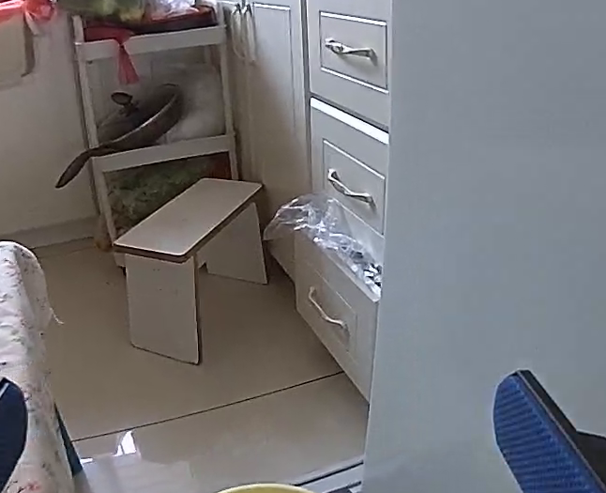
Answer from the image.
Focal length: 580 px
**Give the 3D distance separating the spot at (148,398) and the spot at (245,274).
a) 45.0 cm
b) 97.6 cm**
a

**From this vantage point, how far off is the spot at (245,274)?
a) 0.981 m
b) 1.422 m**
b

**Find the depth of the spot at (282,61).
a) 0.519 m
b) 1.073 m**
b

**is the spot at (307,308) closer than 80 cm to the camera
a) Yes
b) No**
b

